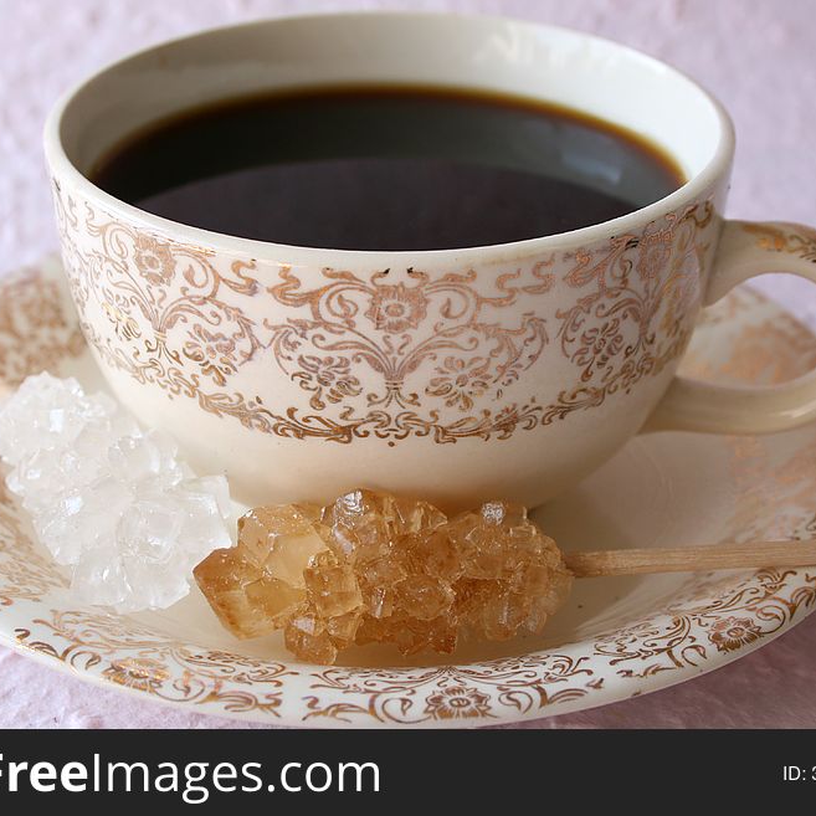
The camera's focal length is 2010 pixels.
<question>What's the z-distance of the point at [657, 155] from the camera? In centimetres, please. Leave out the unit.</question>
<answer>31.1</answer>
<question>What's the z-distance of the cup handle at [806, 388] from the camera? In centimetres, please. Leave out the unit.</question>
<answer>29.7</answer>
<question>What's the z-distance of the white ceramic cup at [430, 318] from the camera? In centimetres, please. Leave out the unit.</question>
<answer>25.6</answer>
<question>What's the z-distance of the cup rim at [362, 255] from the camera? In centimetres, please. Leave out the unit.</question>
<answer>25.2</answer>
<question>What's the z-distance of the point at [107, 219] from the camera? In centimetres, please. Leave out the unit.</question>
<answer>26.4</answer>
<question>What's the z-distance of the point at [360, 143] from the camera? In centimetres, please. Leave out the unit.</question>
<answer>32.1</answer>
